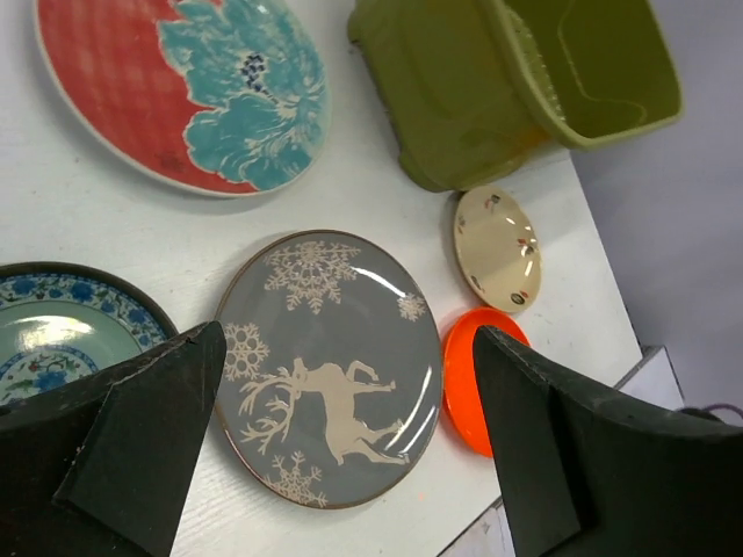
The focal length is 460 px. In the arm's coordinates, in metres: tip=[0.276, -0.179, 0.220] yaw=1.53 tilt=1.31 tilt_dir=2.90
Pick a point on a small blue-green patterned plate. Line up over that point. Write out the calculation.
Small blue-green patterned plate: pixel (73, 319)
Going straight down, the gripper lands at: (179, 390)
Offset right in the image ≈ -0.068 m
Offset up in the image ≈ 0.036 m
Image right, in the arm's axes = (cos(yaw), sin(yaw)) = (cos(1.53), sin(1.53)) = (0.041, 0.999)
Image up, in the arm's axes = (-sin(yaw), cos(yaw)) = (-0.999, 0.041)
Move = offset right × image right + offset up × image up = -0.068 × (0.041, 0.999) + 0.036 × (-0.999, 0.041) = (-0.039, -0.066) m
Goal = tip + move = (0.276, -0.179) + (-0.039, -0.066) = (0.237, -0.245) m
Distance to move = √((-0.039)² + (-0.066)²) = 0.077 m
Lined up to begin with (within 0.02 m)? 0.077 ≥ 0.02, so no
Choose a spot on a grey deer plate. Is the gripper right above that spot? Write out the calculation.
Grey deer plate: pixel (329, 400)
Going straight down, the gripper lands at: (179, 390)
Offset right in the image ≈ 0.114 m
Offset up in the image ≈ 0.001 m
Image right, in the arm's axes = (cos(yaw), sin(yaw)) = (cos(1.53), sin(1.53)) = (0.041, 0.999)
Image up, in the arm's axes = (-sin(yaw), cos(yaw)) = (-0.999, 0.041)
Move = offset right × image right + offset up × image up = 0.114 × (0.041, 0.999) + 0.001 × (-0.999, 0.041) = (0.004, 0.114) m
Goal = tip + move = (0.276, -0.179) + (0.004, 0.114) = (0.280, -0.065) m
Distance to move = √(0.004² + 0.114²) = 0.114 m
Lined up (within 0.02 m)? 0.114 ≥ 0.02, so no
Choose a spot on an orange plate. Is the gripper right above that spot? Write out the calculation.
Orange plate: pixel (460, 385)
Going straight down, the gripper lands at: (179, 390)
Offset right in the image ≈ 0.263 m
Offset up in the image ≈ 0.025 m
Image right, in the arm's axes = (cos(yaw), sin(yaw)) = (cos(1.53), sin(1.53)) = (0.041, 0.999)
Image up, in the arm's axes = (-sin(yaw), cos(yaw)) = (-0.999, 0.041)
Move = offset right × image right + offset up × image up = 0.263 × (0.041, 0.999) + 0.025 × (-0.999, 0.041) = (-0.014, 0.264) m
Goal = tip + move = (0.276, -0.179) + (-0.014, 0.264) = (0.262, 0.085) m
Distance to move = √((-0.014)² + 0.264²) = 0.264 m
Lined up (within 0.02 m)? 0.264 ≥ 0.02, so no
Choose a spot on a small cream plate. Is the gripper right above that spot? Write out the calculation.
Small cream plate: pixel (496, 246)
Going straight down, the gripper lands at: (179, 390)
Offset right in the image ≈ 0.333 m
Offset up in the image ≈ 0.191 m
Image right, in the arm's axes = (cos(yaw), sin(yaw)) = (cos(1.53), sin(1.53)) = (0.041, 0.999)
Image up, in the arm's axes = (-sin(yaw), cos(yaw)) = (-0.999, 0.041)
Move = offset right × image right + offset up × image up = 0.333 × (0.041, 0.999) + 0.191 × (-0.999, 0.041) = (-0.177, 0.340) m
Goal = tip + move = (0.276, -0.179) + (-0.177, 0.340) = (0.099, 0.161) m
Distance to move = √((-0.177)² + 0.340²) = 0.383 m
Lined up (within 0.02 m)? 0.383 ≥ 0.02, so no
